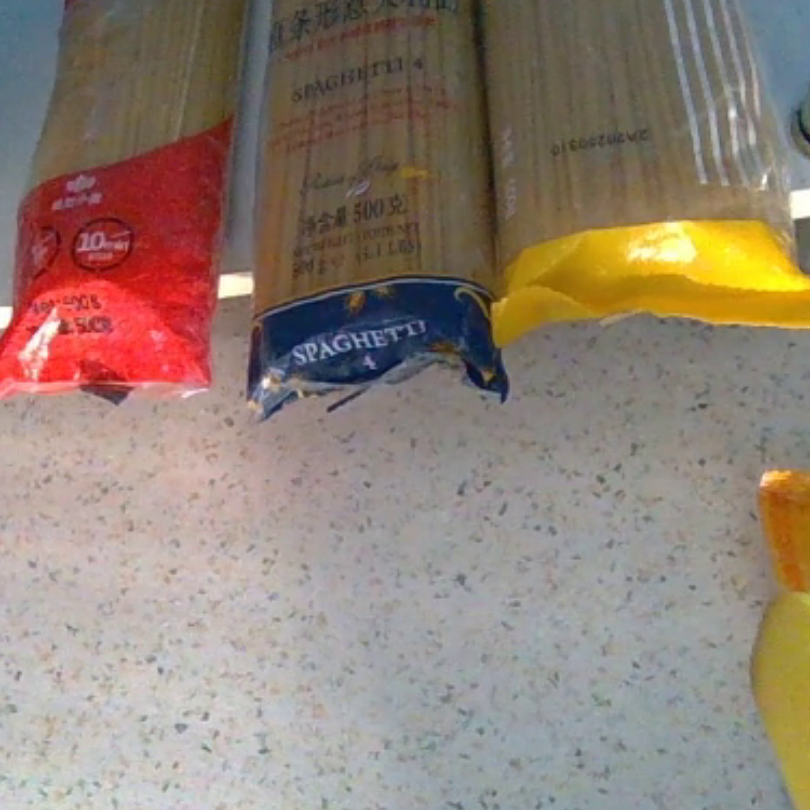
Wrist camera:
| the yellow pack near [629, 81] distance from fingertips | 20.6 cm |
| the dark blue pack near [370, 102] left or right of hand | right |
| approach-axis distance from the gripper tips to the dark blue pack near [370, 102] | 20.8 cm |
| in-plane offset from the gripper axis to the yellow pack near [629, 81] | right: 8.8 cm, up: 2.8 cm |
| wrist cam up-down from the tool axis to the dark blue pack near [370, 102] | up: 1.6 cm |
